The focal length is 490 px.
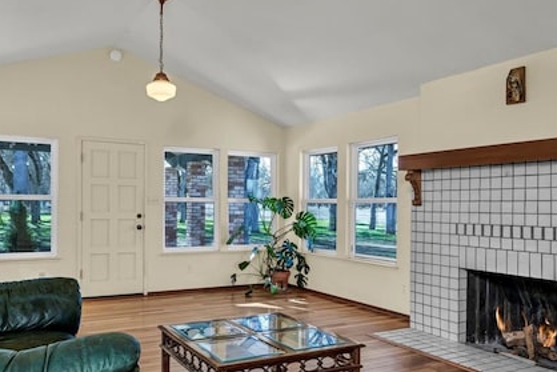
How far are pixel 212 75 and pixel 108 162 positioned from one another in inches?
66.2

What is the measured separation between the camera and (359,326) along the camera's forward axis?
487cm

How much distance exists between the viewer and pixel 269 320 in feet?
10.8

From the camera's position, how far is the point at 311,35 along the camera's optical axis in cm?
462

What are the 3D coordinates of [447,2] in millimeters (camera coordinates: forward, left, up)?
(3694, -1199, 1315)

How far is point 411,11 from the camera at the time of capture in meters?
3.90

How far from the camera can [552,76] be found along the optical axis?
3.81 metres

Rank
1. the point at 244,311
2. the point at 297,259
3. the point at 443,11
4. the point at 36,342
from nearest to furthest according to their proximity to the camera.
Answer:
the point at 36,342 → the point at 443,11 → the point at 244,311 → the point at 297,259

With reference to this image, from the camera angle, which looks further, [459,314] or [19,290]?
[459,314]

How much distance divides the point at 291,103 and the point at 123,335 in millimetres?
5024

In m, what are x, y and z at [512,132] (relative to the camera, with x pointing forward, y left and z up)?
(4.06, -1.84, 0.42)

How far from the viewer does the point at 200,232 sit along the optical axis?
6.71m

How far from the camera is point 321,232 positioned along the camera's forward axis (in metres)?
6.65

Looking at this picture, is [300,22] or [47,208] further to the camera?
[47,208]

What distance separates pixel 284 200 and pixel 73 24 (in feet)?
11.3

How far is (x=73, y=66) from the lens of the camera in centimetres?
579

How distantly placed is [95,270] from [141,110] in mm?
2094

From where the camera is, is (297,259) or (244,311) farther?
(297,259)

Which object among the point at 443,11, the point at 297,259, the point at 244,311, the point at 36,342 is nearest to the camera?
the point at 36,342

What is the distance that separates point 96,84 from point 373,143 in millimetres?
3405

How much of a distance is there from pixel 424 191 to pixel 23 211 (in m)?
4.43

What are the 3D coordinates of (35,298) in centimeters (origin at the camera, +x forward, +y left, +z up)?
(282, 145, -67)

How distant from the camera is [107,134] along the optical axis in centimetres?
598
